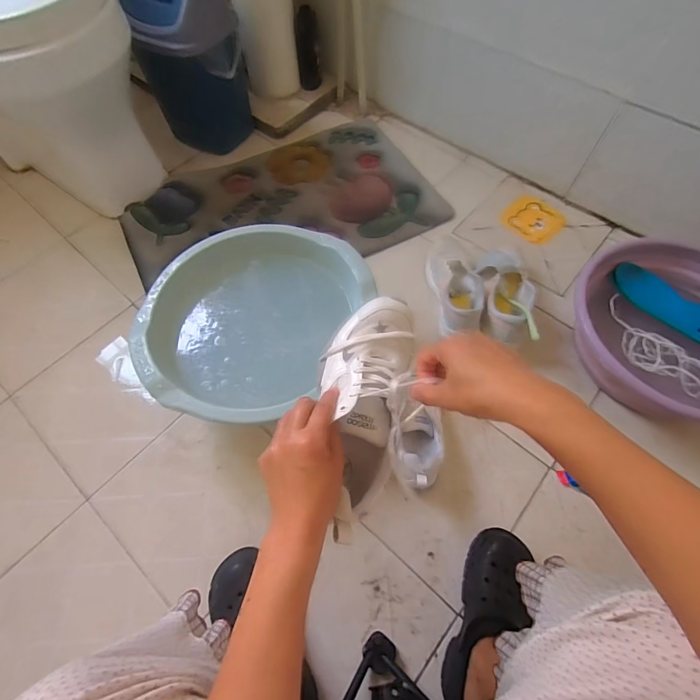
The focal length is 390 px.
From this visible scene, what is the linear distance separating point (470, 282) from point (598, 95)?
47.7 cm

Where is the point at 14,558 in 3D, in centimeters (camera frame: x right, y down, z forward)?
(-57.6, 35.7, 66.1)

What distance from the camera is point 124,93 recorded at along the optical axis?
80.7 cm

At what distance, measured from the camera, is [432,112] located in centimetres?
108.3

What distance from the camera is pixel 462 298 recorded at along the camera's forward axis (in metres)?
0.843

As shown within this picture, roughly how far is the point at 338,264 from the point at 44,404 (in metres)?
0.651

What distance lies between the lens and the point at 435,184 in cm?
103.8

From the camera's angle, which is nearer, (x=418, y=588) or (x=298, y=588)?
(x=298, y=588)

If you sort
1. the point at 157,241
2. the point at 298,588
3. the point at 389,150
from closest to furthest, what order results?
the point at 298,588 → the point at 157,241 → the point at 389,150

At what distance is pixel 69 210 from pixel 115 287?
0.305 metres

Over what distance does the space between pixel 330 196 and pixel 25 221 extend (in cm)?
77.6

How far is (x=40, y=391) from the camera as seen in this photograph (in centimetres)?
78.3

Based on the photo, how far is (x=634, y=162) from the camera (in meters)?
0.870

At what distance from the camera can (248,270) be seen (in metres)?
0.755

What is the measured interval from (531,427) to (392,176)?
0.932 meters

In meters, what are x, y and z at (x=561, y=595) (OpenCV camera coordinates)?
(0.223, 0.258, 0.406)

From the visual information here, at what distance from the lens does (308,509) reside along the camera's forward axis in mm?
335

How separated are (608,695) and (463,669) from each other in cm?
35.3

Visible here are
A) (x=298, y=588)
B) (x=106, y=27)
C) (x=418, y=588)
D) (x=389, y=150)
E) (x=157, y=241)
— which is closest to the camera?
(x=298, y=588)

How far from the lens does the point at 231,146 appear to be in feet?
3.647

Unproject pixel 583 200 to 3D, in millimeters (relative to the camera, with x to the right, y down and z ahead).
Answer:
(608, -390, 1005)

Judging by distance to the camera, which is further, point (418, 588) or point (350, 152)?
point (350, 152)

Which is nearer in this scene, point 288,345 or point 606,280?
point 288,345
